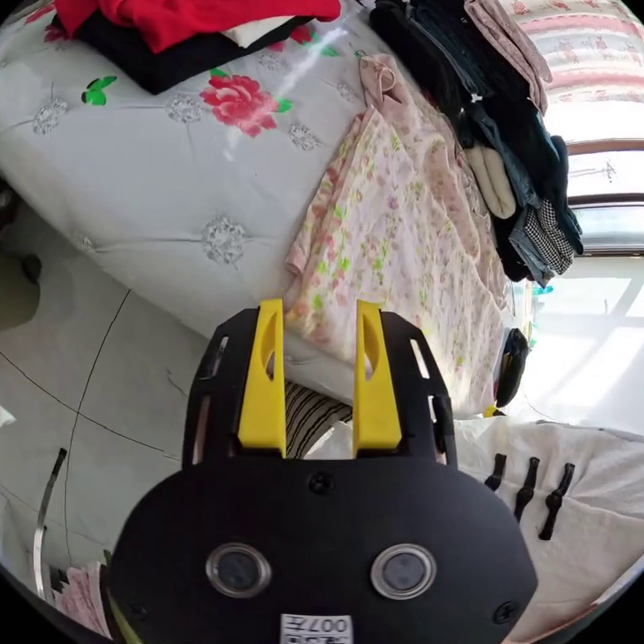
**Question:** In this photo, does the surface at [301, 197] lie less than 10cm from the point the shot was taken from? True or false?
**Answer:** False

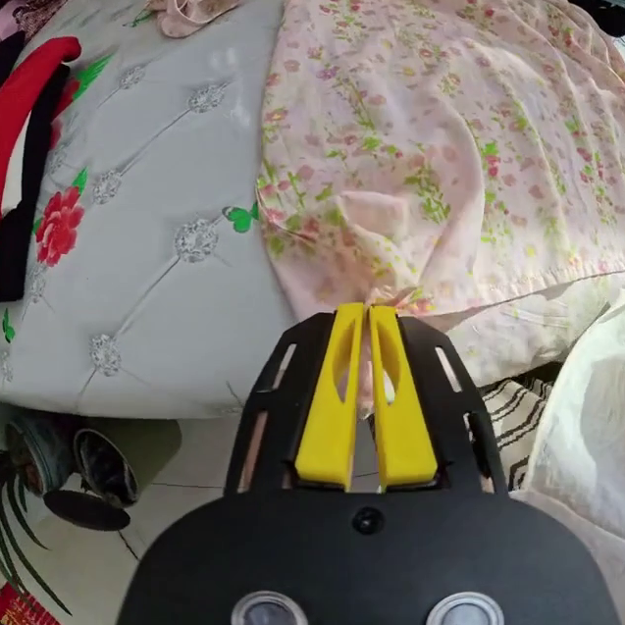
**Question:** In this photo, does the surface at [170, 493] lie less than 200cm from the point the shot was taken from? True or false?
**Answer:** True

